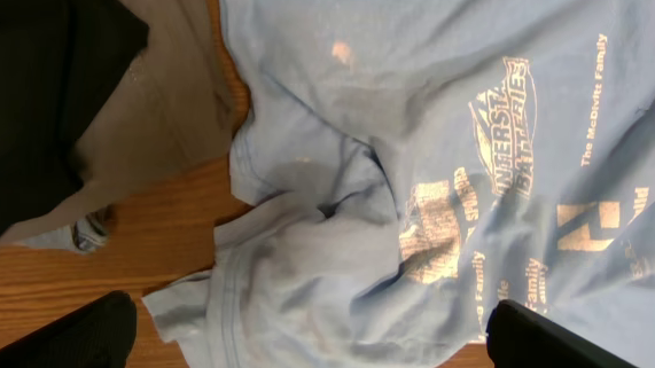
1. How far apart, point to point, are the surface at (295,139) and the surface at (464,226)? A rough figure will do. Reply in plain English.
Straight line: 15cm.
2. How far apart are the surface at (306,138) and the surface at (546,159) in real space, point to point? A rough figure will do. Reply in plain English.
I get 19cm.
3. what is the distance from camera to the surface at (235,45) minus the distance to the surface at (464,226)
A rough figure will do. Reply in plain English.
That's about -5cm.
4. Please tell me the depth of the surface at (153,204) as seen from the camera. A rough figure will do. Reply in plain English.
That's 28cm.
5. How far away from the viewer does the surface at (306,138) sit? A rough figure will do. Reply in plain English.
I'd say 28cm.
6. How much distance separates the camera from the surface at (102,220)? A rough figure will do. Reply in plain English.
Close to 26cm.
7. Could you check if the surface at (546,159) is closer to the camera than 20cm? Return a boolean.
false
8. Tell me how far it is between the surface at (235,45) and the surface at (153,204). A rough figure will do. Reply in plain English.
Close to 13cm.
